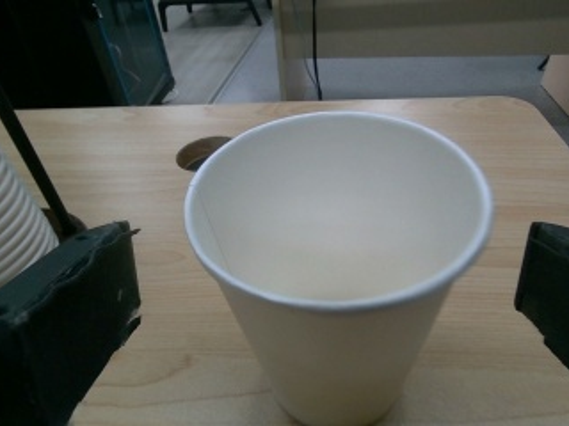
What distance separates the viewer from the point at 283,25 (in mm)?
1297

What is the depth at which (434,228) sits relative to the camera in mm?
113

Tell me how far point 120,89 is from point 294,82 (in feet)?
2.127

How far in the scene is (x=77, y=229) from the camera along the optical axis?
0.217 metres

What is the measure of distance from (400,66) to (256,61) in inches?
33.22

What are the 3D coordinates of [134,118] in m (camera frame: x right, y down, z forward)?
(-0.135, -0.085, 0.350)

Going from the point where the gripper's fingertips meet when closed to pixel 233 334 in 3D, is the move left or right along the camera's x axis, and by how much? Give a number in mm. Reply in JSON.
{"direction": "left", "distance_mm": 34}

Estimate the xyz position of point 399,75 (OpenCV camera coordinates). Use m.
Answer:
(0.601, -0.721, 2.001)

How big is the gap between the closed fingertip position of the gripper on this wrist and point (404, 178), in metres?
0.033

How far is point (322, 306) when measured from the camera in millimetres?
70

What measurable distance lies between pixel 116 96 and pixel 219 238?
1.496 meters

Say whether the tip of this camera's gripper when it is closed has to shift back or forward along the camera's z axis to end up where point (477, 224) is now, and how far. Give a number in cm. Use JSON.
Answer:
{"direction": "back", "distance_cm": 2.8}

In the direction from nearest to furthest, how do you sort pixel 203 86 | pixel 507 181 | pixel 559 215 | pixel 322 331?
pixel 322 331 < pixel 559 215 < pixel 507 181 < pixel 203 86

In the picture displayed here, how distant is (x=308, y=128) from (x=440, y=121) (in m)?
0.209

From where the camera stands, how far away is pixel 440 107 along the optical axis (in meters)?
0.315

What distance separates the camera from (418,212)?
0.393 feet

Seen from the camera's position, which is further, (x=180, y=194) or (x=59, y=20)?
(x=59, y=20)

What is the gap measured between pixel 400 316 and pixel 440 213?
4.6 centimetres

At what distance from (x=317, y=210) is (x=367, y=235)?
0.021 meters

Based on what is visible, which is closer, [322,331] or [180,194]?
[322,331]

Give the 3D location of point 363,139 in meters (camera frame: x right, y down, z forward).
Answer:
(0.026, -0.024, 0.125)

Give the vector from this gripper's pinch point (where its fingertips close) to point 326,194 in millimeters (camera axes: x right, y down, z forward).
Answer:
(3, -13, 26)

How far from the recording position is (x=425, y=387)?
144mm

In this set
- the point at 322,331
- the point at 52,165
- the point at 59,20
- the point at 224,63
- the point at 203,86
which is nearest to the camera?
the point at 322,331

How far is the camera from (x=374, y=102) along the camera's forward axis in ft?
1.082

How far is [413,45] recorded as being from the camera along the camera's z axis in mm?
1286

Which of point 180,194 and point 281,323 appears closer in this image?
point 281,323
